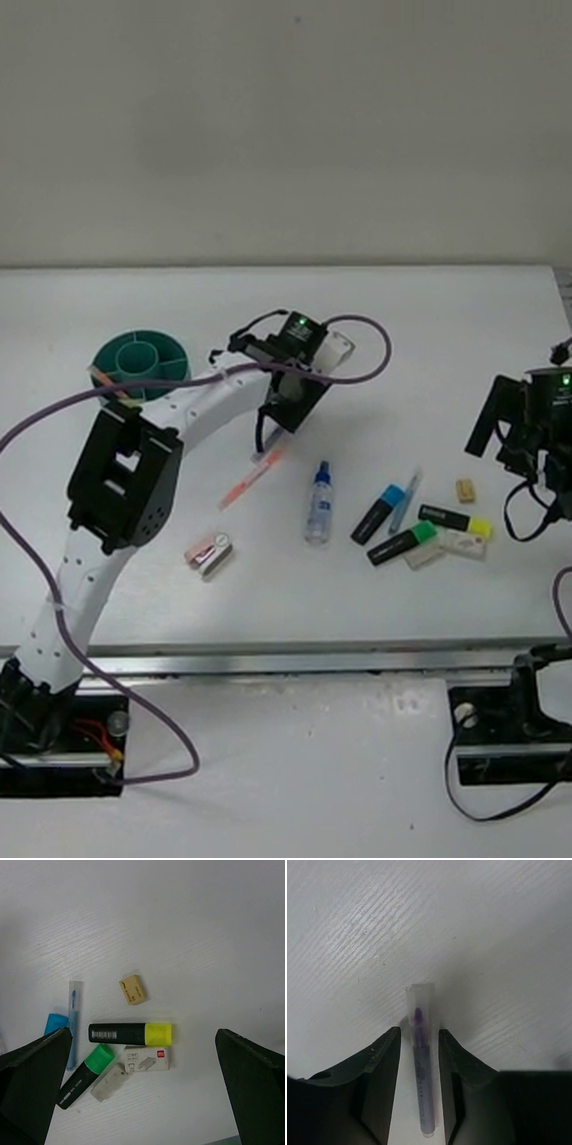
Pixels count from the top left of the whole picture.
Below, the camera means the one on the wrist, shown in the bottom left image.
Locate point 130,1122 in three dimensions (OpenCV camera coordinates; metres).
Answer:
(-0.016, 0.159, 0.326)

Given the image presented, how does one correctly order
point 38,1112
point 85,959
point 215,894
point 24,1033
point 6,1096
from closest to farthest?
point 6,1096, point 38,1112, point 215,894, point 85,959, point 24,1033

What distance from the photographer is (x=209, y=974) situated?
11.55 inches

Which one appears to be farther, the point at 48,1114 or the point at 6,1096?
the point at 48,1114

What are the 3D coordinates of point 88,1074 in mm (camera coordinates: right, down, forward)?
(-68, 91, 310)

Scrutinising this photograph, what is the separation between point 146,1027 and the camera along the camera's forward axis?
11.61 inches

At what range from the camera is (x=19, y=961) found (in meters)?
0.323

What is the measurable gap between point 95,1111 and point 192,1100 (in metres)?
0.129

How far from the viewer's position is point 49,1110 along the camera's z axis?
119mm

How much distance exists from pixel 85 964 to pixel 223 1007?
0.587ft

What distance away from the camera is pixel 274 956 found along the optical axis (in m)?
0.282

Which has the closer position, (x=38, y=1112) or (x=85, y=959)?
(x=38, y=1112)

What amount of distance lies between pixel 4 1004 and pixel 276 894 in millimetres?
367

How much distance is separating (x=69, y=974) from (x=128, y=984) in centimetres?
8.0

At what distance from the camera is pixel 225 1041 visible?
0.431ft

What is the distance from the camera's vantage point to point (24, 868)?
0.310 metres

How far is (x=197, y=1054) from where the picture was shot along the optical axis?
30.5cm
